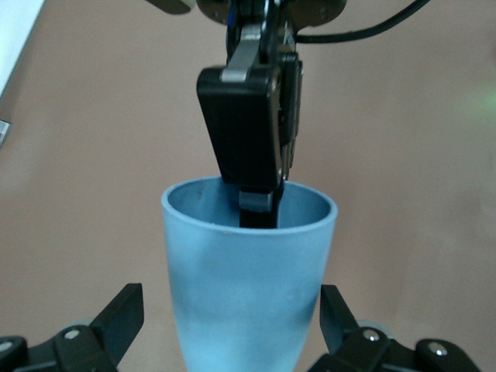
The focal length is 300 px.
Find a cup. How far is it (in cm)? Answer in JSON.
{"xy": [245, 284], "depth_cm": 12.5}
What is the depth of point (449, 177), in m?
0.600
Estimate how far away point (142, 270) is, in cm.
55.4
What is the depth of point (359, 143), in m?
0.598
